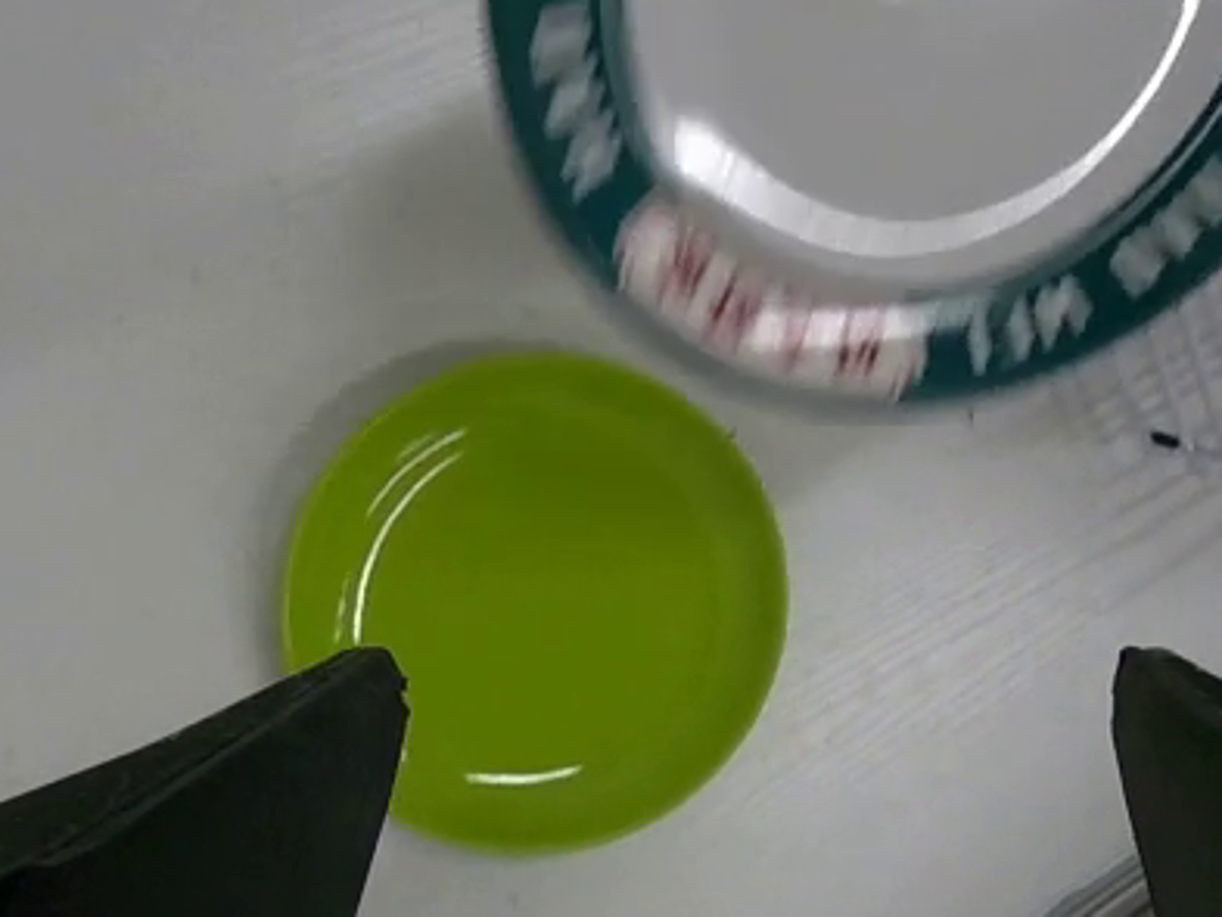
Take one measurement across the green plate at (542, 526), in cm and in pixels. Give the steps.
Physical size ≈ 15.0 cm
Edge pixels: (402, 402), (684, 796)
Size in the image = √((684 - 402)² + (796 - 402)²) = 485 px
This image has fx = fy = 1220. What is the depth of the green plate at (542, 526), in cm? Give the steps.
Distance from the camera = focal length × physical size / size in the image = 1220 × 15.0 / 485 = 37.7 cm
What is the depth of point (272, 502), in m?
0.346
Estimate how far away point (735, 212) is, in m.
0.241
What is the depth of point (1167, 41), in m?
0.248
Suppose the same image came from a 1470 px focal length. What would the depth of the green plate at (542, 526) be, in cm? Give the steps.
Distance from the camera = focal length × physical size / size in the image = 1470 × 15.0 / 485 = 45.5 cm
